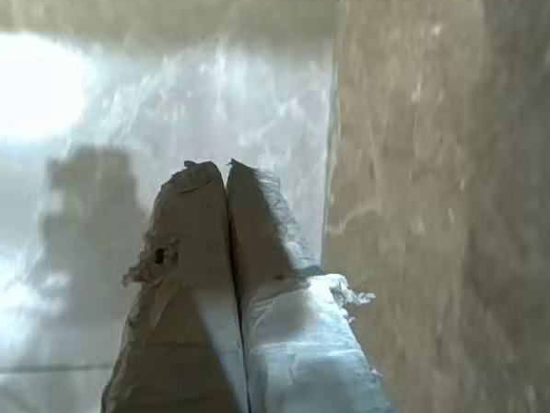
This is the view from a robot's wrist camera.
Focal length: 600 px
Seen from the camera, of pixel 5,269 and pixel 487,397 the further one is pixel 5,269.
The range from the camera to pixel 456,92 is 45.8 cm.
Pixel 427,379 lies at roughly 49.1 cm from the camera.
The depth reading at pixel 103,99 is 54.6 cm.
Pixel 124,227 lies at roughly 57.0 cm from the camera.
